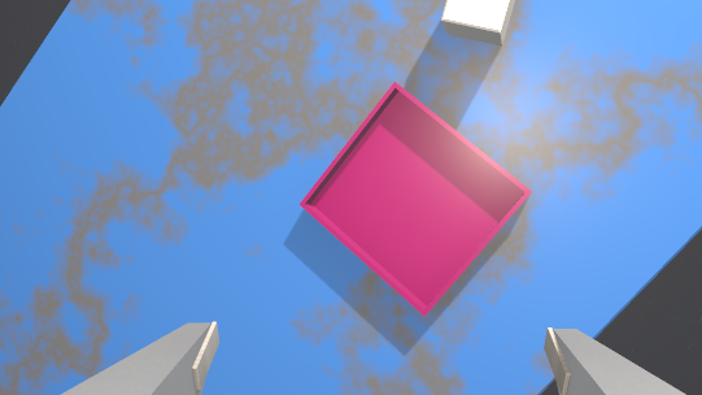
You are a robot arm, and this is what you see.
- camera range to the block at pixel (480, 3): 384 mm
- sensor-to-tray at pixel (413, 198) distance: 439 mm
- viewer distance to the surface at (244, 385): 489 mm
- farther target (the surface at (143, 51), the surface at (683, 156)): The surface at (143, 51)
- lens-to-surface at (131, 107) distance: 516 mm
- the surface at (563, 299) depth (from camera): 411 mm
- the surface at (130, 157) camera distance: 518 mm
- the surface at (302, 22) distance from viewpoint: 466 mm
